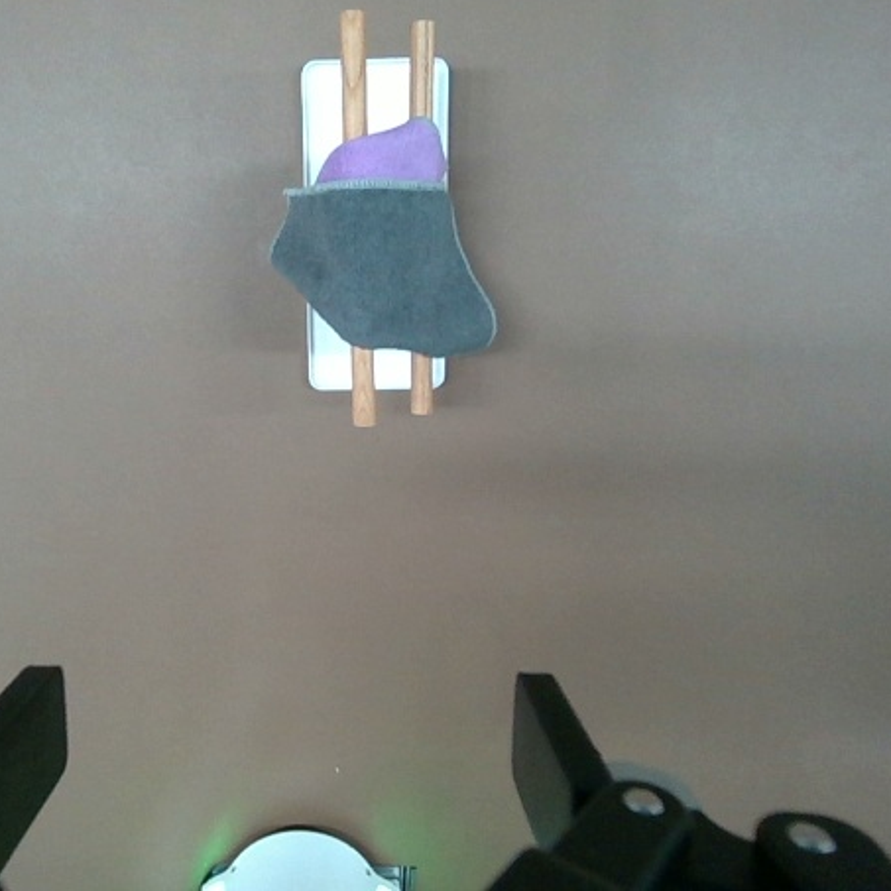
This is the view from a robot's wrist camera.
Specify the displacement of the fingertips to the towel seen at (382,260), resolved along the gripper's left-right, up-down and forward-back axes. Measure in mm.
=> 35mm to the right, then 136mm up, then 305mm forward
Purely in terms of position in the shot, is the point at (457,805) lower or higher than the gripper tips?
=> lower
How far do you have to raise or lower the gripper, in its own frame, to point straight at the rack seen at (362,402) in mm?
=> 50mm up
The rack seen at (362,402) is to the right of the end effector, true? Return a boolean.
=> true
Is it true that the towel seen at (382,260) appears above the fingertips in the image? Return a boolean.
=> true
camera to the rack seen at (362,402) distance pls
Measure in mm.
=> ~481mm
